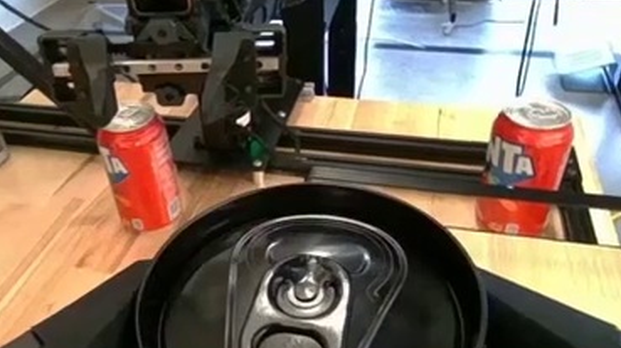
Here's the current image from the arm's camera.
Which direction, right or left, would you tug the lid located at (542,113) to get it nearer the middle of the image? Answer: Left
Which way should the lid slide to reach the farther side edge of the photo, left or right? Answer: Left
